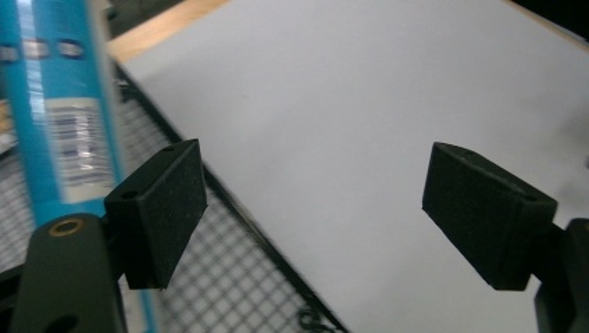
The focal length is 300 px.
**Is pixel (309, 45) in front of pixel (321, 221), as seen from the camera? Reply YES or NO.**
NO.

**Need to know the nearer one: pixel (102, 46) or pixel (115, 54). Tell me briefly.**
Closer: pixel (102, 46)

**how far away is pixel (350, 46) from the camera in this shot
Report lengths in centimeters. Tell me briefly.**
The camera is 35.8 cm from pixel (350, 46).

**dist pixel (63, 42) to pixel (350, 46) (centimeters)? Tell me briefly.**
Just about 28.1 cm.

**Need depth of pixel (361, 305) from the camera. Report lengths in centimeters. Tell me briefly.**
Roughly 25.2 cm from the viewpoint.

